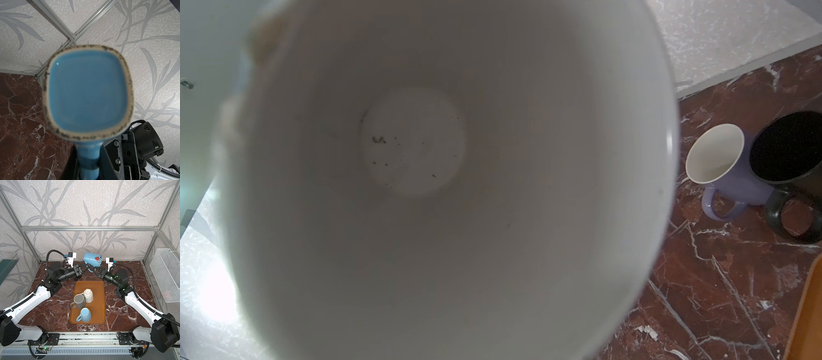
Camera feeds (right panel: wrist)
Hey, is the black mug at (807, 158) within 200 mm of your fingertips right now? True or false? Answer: False
